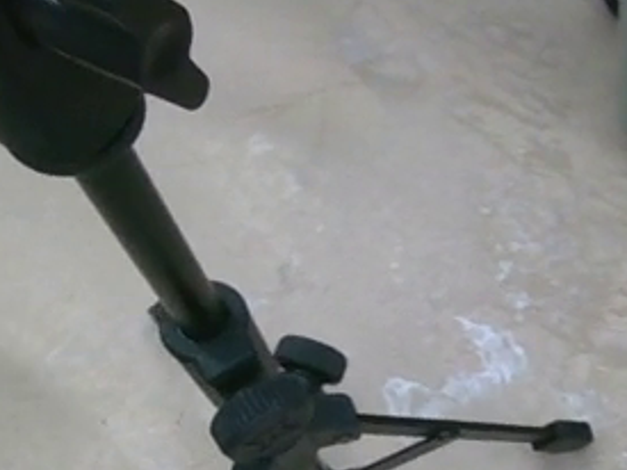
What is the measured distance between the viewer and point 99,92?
0.472 feet

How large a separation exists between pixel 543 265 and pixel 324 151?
0.11 metres

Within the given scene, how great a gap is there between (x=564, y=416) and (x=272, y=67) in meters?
0.20

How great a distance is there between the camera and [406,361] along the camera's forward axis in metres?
0.38

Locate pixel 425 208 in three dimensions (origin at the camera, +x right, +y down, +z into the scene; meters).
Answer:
(0.047, -0.011, 0.409)

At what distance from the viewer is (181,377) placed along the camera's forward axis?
0.39m

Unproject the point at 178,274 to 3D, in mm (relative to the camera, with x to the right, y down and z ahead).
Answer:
(-24, 8, 196)

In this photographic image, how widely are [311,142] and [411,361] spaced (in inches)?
4.34

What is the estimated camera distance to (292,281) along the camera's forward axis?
1.323 ft

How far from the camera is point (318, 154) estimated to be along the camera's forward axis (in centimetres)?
43.0

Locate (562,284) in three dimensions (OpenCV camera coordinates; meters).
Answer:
(0.099, 0.019, 0.382)

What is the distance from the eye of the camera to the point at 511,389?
36.6 cm

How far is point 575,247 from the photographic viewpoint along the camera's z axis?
38.9cm

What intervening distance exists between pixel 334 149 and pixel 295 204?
0.099 feet

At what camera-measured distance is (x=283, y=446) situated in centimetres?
22.4

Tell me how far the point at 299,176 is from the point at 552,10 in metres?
0.14

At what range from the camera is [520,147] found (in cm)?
41.6

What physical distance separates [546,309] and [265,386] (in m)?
0.20
